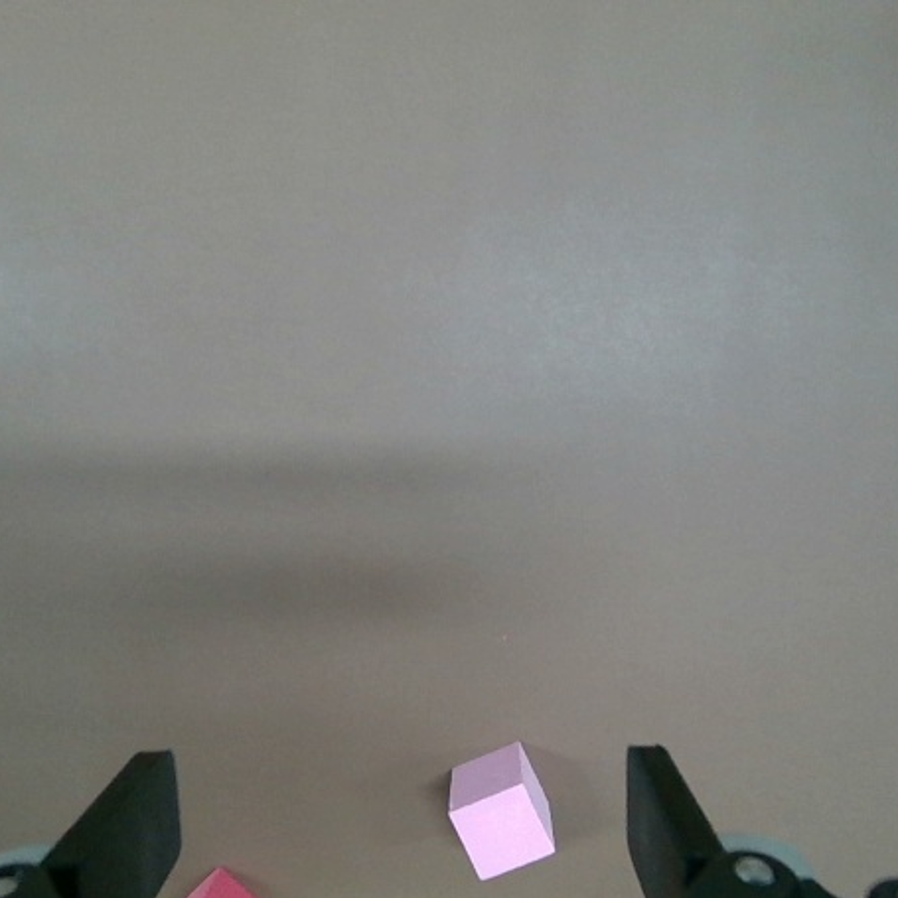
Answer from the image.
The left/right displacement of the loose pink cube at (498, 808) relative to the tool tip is 0.046m to the right.
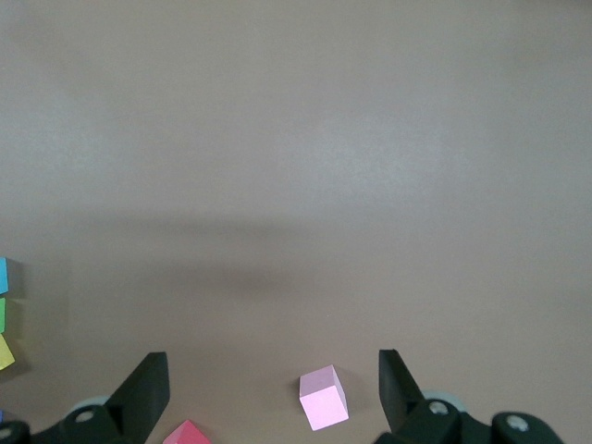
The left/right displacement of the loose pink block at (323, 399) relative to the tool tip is 0.053m to the right.
